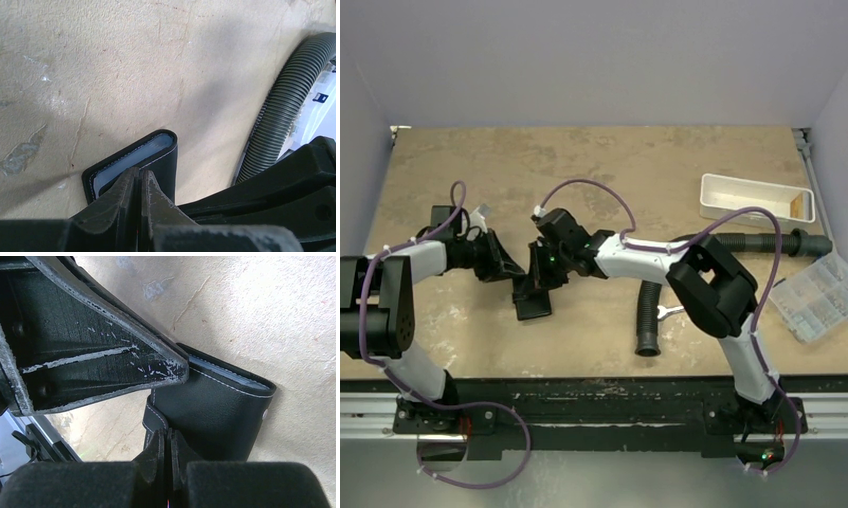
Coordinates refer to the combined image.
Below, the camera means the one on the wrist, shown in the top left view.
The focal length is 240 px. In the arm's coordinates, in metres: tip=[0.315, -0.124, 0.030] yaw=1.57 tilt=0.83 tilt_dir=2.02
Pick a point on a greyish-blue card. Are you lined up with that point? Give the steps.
Greyish-blue card: pixel (135, 159)
Where the gripper would land if lowered vertically: (118, 159)
Offset right in the image: about 0.010 m
Offset up in the image: about -0.002 m
Image right, in the arm's axes = (cos(yaw), sin(yaw)) = (cos(1.57), sin(1.57)) = (0.001, 1.000)
Image up, in the arm's axes = (-sin(yaw), cos(yaw)) = (-1.000, 0.001)
Move = offset right * image right + offset up * image up = 0.010 * (0.001, 1.000) + (-0.002) * (-1.000, 0.001) = (0.002, 0.010) m
Goal = tip + move = (0.315, -0.124) + (0.002, 0.010) = (0.317, -0.114) m
Distance to move = sqrt(0.002^2 + 0.010^2) = 0.010 m
Lined up (within 0.02 m)? 0.010 < 0.02, so yes
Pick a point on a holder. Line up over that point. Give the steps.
Holder: pixel (165, 166)
Where the gripper would land if lowered vertically: (118, 159)
Offset right in the image: about 0.027 m
Offset up in the image: about -0.010 m
Image right, in the arm's axes = (cos(yaw), sin(yaw)) = (cos(1.57), sin(1.57)) = (0.001, 1.000)
Image up, in the arm's axes = (-sin(yaw), cos(yaw)) = (-1.000, 0.001)
Move = offset right * image right + offset up * image up = 0.027 * (0.001, 1.000) + (-0.010) * (-1.000, 0.001) = (0.010, 0.027) m
Goal = tip + move = (0.315, -0.124) + (0.010, 0.027) = (0.325, -0.097) m
Distance to move = sqrt(0.010^2 + 0.027^2) = 0.029 m
Already lined up (within 0.02 m)? 0.029 >= 0.02, so no
